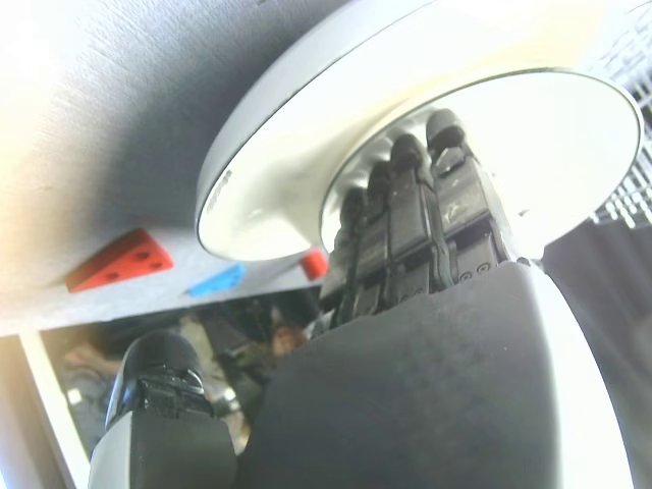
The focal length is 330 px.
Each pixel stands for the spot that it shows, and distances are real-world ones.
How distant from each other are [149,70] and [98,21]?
0.017 metres

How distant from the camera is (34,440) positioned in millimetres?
380

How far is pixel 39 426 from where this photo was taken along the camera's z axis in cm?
39.1

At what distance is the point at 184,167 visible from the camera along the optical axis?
132mm

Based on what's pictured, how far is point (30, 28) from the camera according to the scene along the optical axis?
2.51 inches

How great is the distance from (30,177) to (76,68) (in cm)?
4.4

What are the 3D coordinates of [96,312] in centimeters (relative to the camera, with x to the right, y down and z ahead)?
(-18.1, 3.8, 23.8)

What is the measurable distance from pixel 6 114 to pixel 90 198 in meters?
0.048

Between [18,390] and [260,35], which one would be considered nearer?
[260,35]

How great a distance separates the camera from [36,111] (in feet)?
0.264

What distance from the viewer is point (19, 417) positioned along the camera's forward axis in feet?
1.243

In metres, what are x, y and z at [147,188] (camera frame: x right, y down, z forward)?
(-0.080, -0.028, 0.133)

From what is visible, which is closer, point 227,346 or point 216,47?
point 216,47

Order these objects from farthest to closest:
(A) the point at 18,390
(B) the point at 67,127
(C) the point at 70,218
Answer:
(A) the point at 18,390 → (C) the point at 70,218 → (B) the point at 67,127

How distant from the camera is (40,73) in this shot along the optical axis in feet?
0.239

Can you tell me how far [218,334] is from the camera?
219.0 centimetres

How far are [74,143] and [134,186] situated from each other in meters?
0.034

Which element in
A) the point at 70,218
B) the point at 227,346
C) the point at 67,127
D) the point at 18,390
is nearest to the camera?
the point at 67,127

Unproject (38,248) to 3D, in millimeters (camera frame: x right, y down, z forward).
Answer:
(-126, -5, 133)

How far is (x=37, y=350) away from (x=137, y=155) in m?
0.493

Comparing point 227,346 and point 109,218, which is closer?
point 109,218

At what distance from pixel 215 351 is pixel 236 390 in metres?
0.285

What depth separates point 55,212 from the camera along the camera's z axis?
4.68 inches
